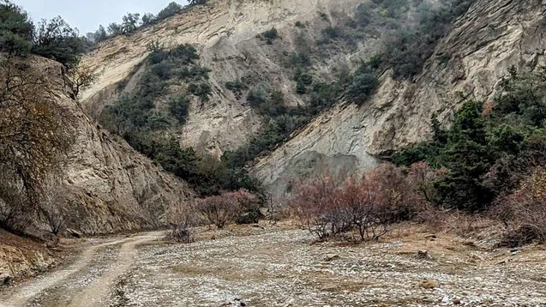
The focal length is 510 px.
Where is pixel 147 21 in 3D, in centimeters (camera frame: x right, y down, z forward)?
(-1729, -1802, 6592)

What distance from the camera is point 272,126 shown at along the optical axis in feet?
181

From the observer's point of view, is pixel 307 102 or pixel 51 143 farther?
pixel 307 102

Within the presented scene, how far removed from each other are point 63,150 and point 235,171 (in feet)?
92.1

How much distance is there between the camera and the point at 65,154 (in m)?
20.9

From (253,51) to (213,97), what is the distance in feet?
33.8

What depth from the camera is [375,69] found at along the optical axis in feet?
159

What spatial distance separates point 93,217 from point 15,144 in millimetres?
13189

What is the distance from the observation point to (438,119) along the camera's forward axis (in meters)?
38.3

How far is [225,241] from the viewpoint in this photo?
24154 millimetres

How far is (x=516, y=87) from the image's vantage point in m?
31.3

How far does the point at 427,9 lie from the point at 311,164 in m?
44.4

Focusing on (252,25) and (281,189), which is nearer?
(281,189)

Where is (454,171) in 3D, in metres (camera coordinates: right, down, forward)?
(7.44, 0.59, 22.74)

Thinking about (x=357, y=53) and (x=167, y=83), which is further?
(x=357, y=53)

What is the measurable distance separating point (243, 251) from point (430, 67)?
28.3 meters

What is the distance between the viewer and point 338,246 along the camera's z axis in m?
19.1

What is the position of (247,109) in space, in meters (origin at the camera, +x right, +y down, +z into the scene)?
(-3.16, -5.23, 58.20)

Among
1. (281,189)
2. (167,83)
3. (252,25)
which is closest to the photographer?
(281,189)

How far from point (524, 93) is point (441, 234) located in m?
14.9

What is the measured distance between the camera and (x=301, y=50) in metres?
67.4

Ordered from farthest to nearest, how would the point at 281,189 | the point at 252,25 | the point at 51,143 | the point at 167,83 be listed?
1. the point at 252,25
2. the point at 167,83
3. the point at 281,189
4. the point at 51,143

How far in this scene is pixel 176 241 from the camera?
2487cm
